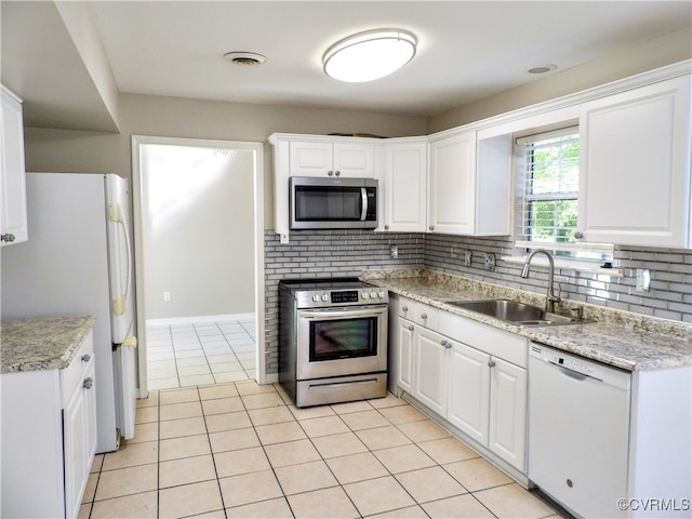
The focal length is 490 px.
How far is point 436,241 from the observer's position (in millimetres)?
4512

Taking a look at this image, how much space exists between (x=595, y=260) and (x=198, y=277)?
4927 millimetres

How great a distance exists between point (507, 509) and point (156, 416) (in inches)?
96.8

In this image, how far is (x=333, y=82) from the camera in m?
3.43

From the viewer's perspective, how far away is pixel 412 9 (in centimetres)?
223

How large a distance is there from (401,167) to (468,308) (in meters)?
1.36

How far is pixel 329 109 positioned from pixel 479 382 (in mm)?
2615

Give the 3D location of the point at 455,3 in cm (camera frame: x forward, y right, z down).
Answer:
(217, 48, -112)

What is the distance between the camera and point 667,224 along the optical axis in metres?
2.18

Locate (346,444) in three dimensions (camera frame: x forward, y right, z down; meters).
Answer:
(3.15, 0.00, 1.18)

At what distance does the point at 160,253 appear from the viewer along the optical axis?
20.6ft

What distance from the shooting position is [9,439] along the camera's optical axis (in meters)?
1.96

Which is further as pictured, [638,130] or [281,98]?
[281,98]

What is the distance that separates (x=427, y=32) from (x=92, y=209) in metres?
2.07

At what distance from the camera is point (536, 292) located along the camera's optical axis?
3312mm

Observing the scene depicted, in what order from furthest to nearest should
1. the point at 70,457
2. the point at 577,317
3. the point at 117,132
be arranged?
1. the point at 117,132
2. the point at 577,317
3. the point at 70,457

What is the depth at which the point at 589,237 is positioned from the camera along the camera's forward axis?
2561 millimetres

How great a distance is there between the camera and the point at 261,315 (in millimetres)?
4230

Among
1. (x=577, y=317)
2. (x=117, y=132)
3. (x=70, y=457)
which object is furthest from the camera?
(x=117, y=132)

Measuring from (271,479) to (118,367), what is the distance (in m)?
1.18

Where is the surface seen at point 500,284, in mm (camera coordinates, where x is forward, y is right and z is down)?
(3670, 1143, 189)
